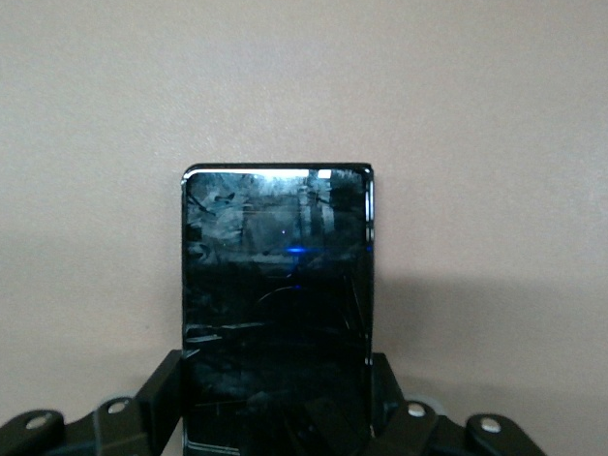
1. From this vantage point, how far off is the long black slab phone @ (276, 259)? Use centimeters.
13.8 centimeters.
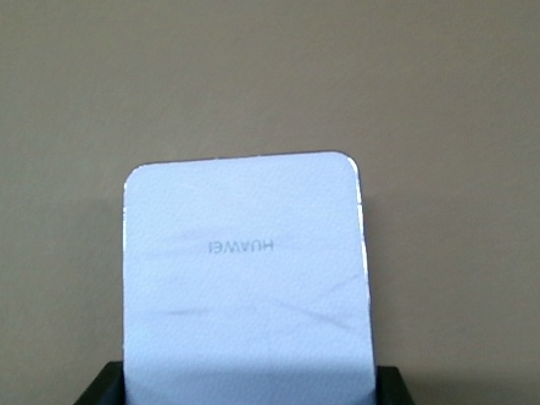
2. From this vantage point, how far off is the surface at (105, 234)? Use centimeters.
18.8 centimeters.
